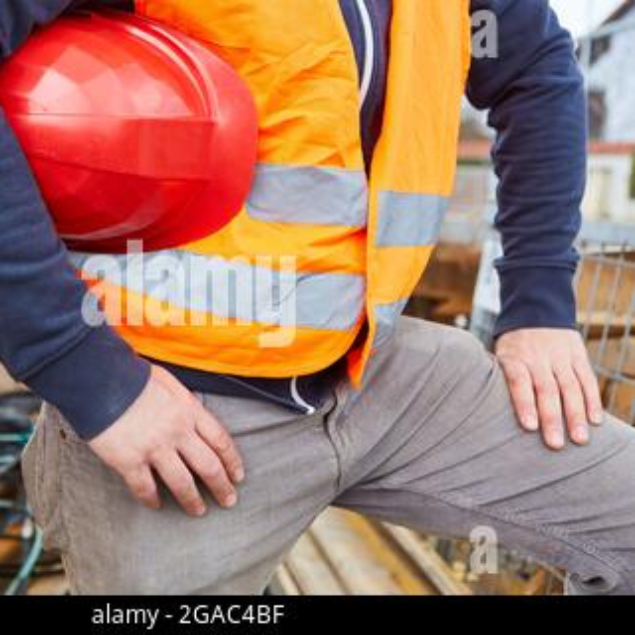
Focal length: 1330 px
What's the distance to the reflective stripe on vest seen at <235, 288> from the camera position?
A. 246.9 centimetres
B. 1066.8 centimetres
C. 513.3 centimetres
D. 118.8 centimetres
D
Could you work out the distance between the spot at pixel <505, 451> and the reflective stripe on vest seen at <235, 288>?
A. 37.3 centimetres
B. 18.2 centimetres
A
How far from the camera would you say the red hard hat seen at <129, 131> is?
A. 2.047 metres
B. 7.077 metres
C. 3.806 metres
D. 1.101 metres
D
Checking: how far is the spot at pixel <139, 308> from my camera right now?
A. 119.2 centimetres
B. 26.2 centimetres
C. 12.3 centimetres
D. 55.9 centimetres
A
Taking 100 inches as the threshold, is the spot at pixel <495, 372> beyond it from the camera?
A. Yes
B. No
B
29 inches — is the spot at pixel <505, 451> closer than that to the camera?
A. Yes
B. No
B
